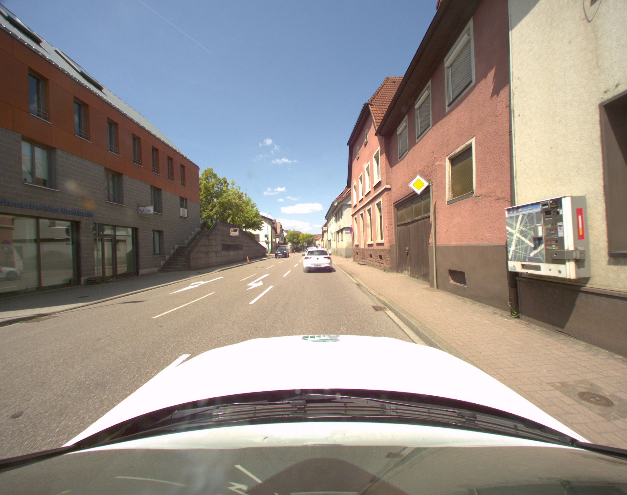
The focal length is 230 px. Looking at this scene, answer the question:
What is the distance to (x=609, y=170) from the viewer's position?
2.73m

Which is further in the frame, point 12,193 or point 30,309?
point 12,193

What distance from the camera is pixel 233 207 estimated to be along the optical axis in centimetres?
2823

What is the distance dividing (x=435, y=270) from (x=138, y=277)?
1600 centimetres

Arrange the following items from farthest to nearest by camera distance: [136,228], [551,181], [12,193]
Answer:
1. [136,228]
2. [12,193]
3. [551,181]

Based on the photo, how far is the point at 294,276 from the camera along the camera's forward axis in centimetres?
1219

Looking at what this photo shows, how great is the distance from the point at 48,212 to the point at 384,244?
48.3 ft

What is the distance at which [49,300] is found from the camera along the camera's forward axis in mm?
7898

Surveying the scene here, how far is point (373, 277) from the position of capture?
10.3m

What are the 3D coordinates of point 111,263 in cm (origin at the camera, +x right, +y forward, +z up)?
(-1131, 1285, -96)

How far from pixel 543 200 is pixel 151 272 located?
18946 millimetres

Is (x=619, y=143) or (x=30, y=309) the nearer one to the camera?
(x=619, y=143)

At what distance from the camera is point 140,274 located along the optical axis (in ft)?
48.2

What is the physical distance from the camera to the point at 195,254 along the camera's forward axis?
17593 millimetres

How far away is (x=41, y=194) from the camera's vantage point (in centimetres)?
946

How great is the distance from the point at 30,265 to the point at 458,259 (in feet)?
50.4

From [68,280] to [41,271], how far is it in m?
1.39

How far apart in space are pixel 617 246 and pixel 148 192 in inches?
788

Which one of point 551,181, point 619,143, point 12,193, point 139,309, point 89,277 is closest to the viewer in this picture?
point 619,143

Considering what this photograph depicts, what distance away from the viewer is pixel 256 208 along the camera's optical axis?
4308 centimetres

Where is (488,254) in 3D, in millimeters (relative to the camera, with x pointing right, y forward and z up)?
(3409, 4703, -167)

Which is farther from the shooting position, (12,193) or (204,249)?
(204,249)

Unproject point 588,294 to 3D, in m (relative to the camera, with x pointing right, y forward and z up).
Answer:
(3.30, 2.87, -0.59)
